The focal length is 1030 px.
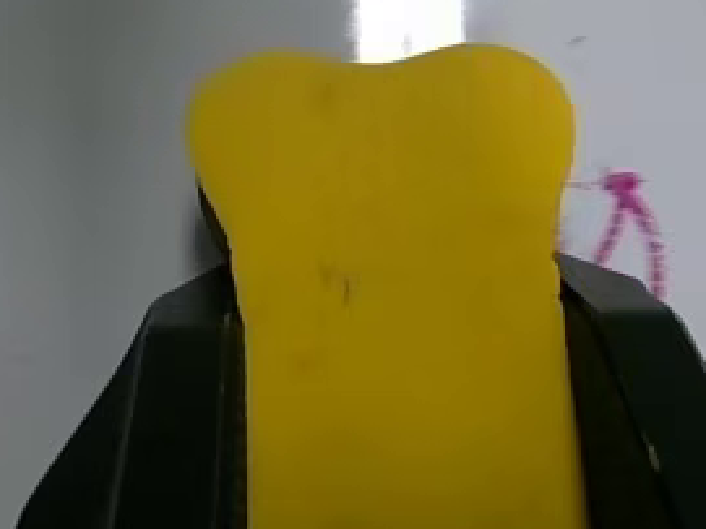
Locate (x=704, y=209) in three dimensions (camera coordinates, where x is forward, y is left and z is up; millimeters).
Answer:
(116, -39, 6)

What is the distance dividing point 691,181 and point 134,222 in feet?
0.203

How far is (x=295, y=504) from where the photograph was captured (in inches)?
3.04

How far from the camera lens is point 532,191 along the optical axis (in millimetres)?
91

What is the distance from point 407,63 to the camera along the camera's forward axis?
9.6 centimetres

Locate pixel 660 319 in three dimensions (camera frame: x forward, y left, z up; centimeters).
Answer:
(8.5, -2.5, -0.4)

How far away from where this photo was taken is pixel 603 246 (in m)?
0.115

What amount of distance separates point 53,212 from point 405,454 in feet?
0.168

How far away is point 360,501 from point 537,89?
4.1cm

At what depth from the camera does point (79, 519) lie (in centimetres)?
6.7

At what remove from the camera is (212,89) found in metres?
0.094

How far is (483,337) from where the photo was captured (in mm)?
85

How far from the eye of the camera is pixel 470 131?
9.2 cm

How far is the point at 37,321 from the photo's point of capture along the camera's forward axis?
10.7 centimetres

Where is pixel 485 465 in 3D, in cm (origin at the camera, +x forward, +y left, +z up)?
(8.0, -1.0, -1.5)

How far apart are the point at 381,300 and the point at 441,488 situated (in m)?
0.016
